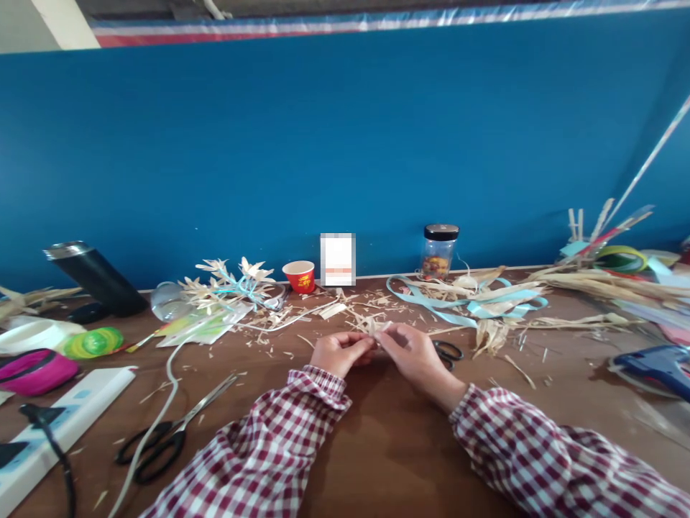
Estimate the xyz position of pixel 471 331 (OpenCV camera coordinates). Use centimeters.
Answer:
(23.0, 17.6, 40.4)

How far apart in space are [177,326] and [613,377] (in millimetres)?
739

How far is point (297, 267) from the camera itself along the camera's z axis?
53.8 centimetres

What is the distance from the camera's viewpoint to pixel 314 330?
1.415 ft

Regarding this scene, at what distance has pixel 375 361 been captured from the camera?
360 millimetres

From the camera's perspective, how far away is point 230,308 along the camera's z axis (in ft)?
1.544

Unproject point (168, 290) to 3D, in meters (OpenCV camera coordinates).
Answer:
(-0.413, 0.098, 0.531)

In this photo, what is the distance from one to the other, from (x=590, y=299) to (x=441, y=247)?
34.4cm

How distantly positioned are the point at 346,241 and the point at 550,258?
0.548 m

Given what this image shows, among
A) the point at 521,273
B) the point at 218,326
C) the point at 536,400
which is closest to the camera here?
the point at 536,400

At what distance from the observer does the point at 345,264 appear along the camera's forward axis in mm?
515

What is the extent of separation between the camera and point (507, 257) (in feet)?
2.056

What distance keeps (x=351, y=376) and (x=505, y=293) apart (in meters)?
0.374

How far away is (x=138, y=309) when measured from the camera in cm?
53.5

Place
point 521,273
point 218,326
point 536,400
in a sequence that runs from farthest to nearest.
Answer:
point 521,273 > point 218,326 > point 536,400

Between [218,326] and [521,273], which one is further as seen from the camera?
[521,273]

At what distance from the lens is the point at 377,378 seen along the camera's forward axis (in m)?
0.333

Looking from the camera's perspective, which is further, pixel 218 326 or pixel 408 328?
pixel 218 326

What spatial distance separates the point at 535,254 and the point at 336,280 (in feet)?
1.773

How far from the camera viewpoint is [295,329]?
439mm

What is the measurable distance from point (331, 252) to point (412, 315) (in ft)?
0.810

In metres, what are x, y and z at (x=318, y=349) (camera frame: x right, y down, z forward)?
(-0.037, 0.168, 0.313)
